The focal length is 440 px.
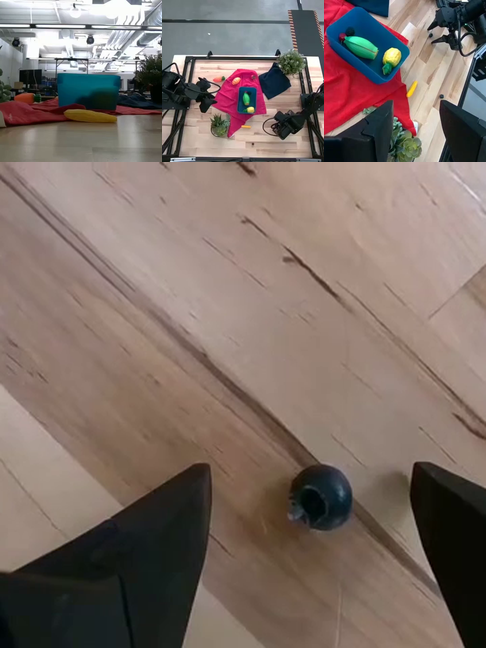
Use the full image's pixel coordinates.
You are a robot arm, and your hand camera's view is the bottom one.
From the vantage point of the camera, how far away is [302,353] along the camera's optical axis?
0.349 ft

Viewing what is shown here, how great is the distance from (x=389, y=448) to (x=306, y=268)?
0.05 metres

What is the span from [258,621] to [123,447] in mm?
56

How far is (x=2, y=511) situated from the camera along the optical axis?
11.3cm

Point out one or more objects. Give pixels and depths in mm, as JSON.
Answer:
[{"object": "small dark ball", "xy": [320, 497], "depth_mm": 99}]

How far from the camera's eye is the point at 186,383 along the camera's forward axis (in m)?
0.11

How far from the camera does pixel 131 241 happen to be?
0.350 feet

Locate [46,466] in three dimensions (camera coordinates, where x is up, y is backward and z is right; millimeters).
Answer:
(-15, -111, -48)

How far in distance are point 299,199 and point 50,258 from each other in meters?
0.06

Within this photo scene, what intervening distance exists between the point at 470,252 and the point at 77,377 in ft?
0.33

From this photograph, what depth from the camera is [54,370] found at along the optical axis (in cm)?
11.0

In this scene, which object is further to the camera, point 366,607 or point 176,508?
point 366,607

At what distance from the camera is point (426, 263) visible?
10.3 cm

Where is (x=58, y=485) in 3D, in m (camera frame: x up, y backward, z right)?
(-0.020, -0.112, -0.045)

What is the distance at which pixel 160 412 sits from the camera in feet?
0.36

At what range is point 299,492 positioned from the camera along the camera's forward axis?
100mm

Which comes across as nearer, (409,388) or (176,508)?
(176,508)
